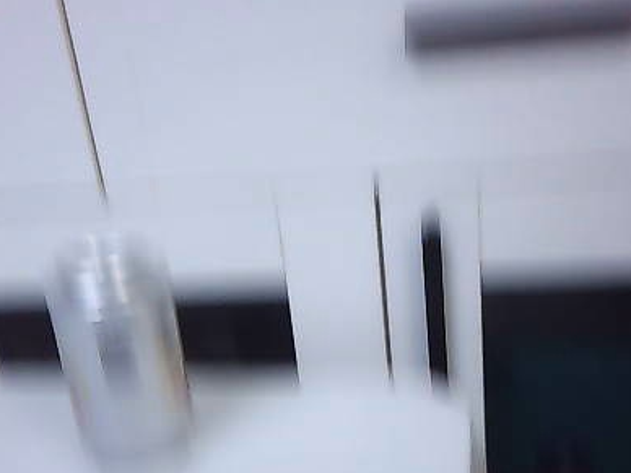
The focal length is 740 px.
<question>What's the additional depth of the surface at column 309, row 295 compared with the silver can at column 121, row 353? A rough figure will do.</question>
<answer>156 millimetres</answer>
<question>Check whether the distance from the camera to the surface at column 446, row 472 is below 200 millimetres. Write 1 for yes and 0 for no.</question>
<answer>0</answer>
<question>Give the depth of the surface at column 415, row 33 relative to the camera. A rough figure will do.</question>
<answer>480 millimetres</answer>
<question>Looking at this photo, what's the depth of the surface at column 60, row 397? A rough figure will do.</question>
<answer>515 millimetres</answer>
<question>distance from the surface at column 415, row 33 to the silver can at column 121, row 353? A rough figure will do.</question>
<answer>268 millimetres</answer>
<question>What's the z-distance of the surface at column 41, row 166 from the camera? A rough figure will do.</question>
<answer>554 millimetres</answer>
